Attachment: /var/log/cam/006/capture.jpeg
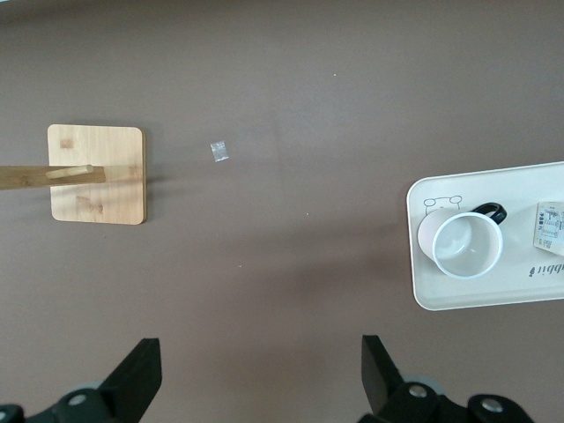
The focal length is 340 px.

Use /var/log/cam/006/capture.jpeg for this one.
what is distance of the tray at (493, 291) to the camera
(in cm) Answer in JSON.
{"answer_cm": 55.7}
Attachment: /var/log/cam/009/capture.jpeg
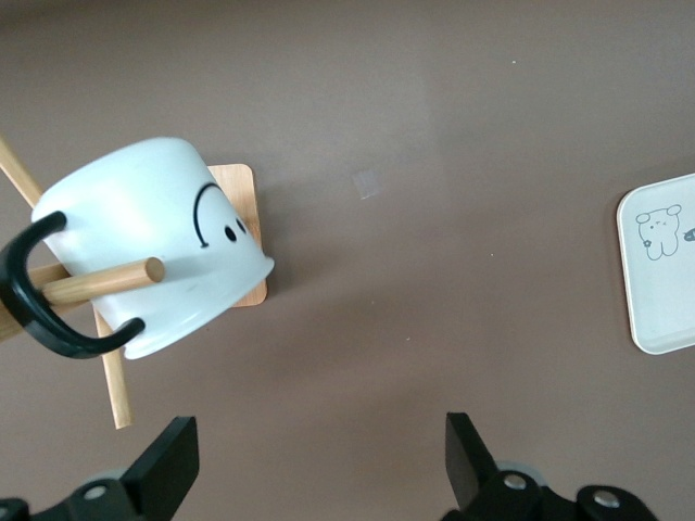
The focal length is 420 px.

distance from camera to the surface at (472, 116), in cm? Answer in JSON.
{"answer_cm": 47.9}
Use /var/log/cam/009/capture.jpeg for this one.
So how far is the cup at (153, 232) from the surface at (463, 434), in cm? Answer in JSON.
{"answer_cm": 15.7}
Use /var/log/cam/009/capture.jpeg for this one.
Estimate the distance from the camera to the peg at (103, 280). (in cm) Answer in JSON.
{"answer_cm": 15.6}
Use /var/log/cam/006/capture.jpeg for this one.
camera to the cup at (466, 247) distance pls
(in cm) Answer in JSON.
{"answer_cm": 55.0}
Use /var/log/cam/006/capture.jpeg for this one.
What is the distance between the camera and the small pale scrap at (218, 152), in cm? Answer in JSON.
{"answer_cm": 55.2}
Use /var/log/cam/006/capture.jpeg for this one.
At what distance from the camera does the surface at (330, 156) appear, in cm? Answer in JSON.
{"answer_cm": 54.2}
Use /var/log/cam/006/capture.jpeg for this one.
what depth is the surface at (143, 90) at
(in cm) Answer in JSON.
{"answer_cm": 54.5}
